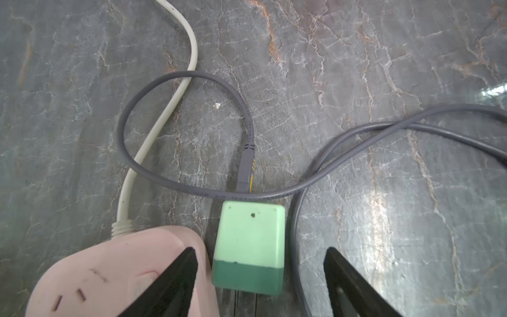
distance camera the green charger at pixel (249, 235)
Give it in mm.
105 millimetres
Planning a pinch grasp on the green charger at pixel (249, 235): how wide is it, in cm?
4.0 centimetres
